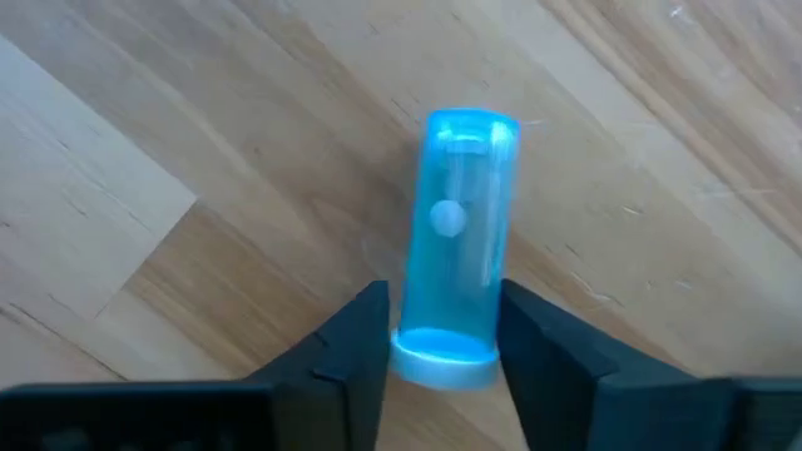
**Question:** Could you tell me the width of the blue bottle seen at x=444, y=358? Use mm. Answer in a sentence.
**Answer:** My estimate is 21 mm.

**Question:** What's your best estimate of how long the blue bottle seen at x=444, y=358 is? Use mm. Answer in a sentence.
**Answer:** I make the blue bottle seen at x=444, y=358 about 63 mm.

**Question:** What is the depth value of the blue bottle seen at x=444, y=358? Use mm. Tell me briefly.
**Answer:** Roughly 90 mm from the viewpoint.

